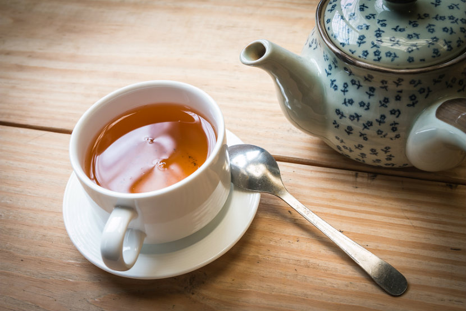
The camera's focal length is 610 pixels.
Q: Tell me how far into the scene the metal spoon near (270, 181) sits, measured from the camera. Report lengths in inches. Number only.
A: 16.9
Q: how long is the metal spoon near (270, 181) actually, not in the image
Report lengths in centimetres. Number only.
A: 15.6
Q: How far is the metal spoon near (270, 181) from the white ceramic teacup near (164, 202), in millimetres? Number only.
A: 97
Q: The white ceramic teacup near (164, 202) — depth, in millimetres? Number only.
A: 358
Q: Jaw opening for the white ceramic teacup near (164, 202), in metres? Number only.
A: 0.096
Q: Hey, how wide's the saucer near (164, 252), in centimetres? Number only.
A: 11.3
